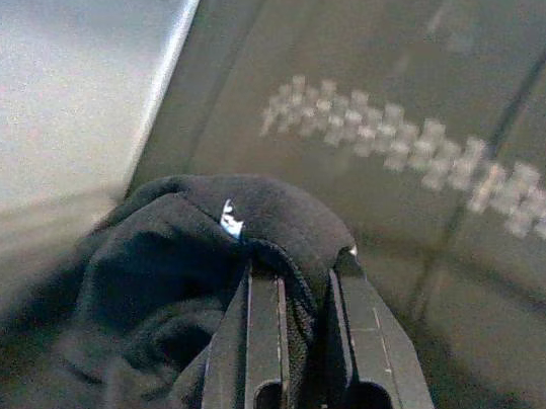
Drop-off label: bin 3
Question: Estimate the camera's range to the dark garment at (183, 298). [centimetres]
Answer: Around 11.5 cm.

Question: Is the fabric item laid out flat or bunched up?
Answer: It is bunched up in a crumpled heap.

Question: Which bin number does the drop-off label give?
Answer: Bin 3

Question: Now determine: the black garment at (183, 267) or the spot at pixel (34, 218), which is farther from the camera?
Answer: The spot at pixel (34, 218).

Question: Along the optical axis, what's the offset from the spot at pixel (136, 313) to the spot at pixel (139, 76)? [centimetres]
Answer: Around 23.3 cm.

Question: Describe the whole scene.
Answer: A gripper at the bottom of the view is at a crumpled piece of dark fabric with a small white mark on it. Behind it is a greyish-brown surface with a band of pale checkered shapes running diagonally across it. A pale, brighter area fills the upper left, and the image is somewhat blurry.

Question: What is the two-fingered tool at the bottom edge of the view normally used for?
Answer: It is normally used for grasping and holding objects.

